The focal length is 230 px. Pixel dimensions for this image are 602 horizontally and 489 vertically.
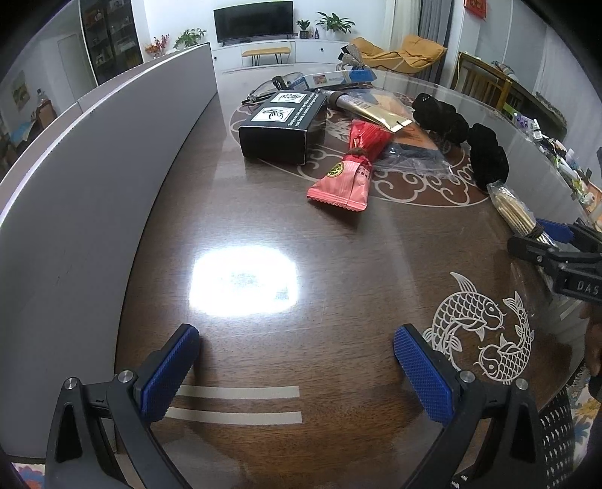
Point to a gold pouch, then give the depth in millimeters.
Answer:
(373, 111), 191 millimeters

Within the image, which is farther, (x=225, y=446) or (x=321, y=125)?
(x=321, y=125)

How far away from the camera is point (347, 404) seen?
8.8cm

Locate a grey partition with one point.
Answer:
(94, 158)

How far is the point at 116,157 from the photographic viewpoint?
0.10 metres

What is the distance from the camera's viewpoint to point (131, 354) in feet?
0.32

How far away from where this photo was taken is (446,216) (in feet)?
0.47

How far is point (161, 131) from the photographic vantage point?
15.3 centimetres

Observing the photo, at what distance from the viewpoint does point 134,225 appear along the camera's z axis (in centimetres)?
12.9

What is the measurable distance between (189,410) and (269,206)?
0.13 metres

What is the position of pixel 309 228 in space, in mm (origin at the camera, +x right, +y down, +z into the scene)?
(9, -20, 138)

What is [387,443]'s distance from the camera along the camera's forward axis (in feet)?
0.25

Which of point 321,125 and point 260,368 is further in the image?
point 321,125

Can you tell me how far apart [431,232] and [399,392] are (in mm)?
103

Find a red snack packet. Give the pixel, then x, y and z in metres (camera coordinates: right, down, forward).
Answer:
[350,169], at (0.033, -0.056, 0.131)

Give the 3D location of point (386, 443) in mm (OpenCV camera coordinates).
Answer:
(41, 83, 76)

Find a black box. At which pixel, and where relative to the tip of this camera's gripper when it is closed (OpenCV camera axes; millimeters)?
[282,126], offset (-9, -133, 19)

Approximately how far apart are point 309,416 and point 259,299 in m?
0.06

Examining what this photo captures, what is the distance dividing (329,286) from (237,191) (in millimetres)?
94

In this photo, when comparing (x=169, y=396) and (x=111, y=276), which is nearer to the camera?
(x=169, y=396)

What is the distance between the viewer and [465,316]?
106mm
